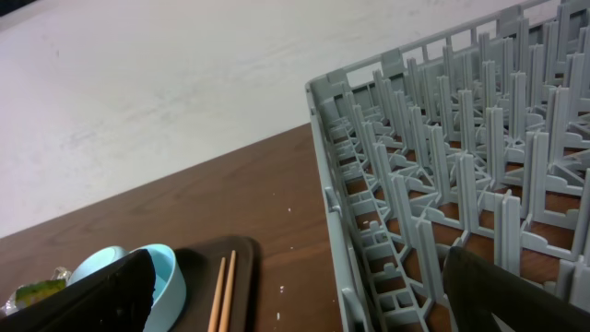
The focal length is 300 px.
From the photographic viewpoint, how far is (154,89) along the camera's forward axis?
56.0 centimetres

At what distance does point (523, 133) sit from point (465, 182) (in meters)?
0.153

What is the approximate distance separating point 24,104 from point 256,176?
46.7 cm

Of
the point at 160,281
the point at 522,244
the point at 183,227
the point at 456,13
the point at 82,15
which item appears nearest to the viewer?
the point at 522,244

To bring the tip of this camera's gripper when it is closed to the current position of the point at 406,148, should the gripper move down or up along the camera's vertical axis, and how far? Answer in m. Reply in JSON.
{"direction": "up", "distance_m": 0.056}

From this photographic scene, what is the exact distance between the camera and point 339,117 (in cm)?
53.6

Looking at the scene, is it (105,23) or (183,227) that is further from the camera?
(105,23)

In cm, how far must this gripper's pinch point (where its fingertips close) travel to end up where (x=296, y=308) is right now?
20.4

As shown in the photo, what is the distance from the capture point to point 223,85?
56.4 cm

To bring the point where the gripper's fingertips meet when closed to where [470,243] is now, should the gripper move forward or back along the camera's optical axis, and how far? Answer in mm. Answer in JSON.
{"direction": "forward", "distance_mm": 169}

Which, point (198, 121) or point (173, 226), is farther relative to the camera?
point (198, 121)

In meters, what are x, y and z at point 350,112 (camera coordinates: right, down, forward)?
(0.101, -0.090, 0.519)

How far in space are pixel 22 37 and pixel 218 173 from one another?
402 mm

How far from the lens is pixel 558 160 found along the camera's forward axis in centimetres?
27.9

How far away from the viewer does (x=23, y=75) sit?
53.3 centimetres

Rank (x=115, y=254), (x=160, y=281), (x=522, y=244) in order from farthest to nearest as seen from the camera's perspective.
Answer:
1. (x=160, y=281)
2. (x=115, y=254)
3. (x=522, y=244)

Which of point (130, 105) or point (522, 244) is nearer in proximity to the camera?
point (522, 244)

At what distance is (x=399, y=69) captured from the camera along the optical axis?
0.495m

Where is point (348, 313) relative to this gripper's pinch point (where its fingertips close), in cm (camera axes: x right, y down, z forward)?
(2.8, 3.9, 5.3)

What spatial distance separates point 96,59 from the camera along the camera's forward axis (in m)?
0.528

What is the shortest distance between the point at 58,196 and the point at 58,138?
14.7cm

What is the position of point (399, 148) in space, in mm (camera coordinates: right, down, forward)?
(150, -23, 417)

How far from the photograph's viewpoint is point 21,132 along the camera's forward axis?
1.909 feet

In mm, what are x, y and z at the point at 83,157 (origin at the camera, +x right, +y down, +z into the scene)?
(-433, -16, 615)

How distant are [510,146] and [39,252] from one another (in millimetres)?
782

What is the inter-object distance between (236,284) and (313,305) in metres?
0.093

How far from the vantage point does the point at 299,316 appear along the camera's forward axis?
0.266 m
